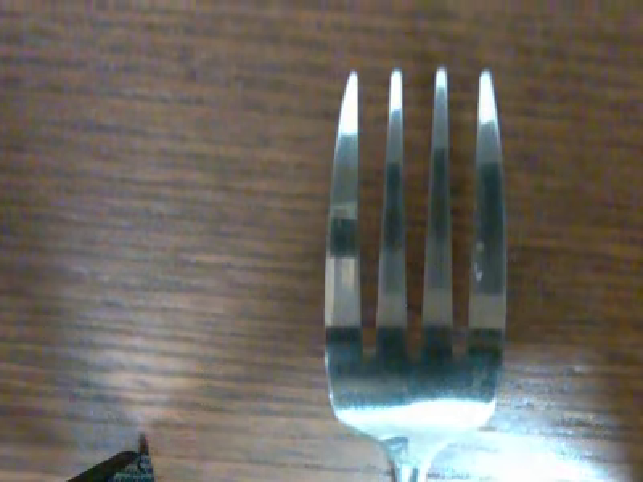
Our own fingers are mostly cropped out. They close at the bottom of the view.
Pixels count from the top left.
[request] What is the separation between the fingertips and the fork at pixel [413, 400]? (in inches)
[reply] 0.7 in
